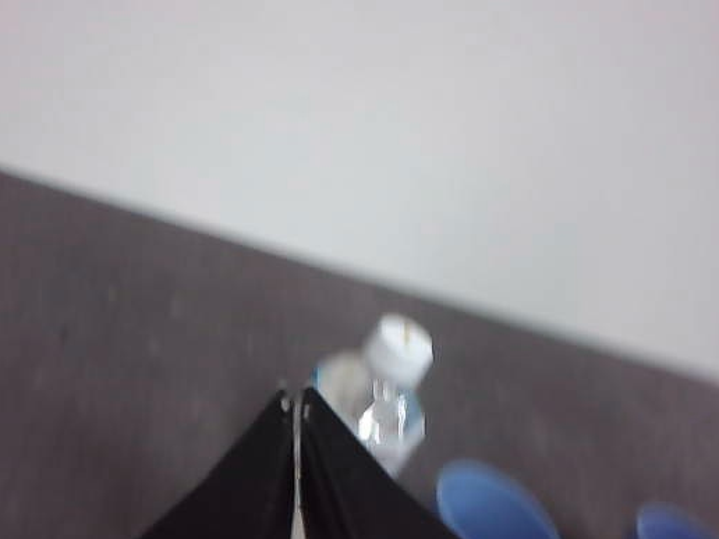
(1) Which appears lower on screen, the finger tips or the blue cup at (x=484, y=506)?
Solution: the blue cup at (x=484, y=506)
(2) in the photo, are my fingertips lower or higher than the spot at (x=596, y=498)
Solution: higher
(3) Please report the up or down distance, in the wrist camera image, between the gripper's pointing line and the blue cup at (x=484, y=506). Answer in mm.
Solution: down by 227
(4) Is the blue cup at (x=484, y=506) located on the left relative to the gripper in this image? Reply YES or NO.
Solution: NO
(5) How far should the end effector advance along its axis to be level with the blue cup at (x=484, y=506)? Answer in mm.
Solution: 227
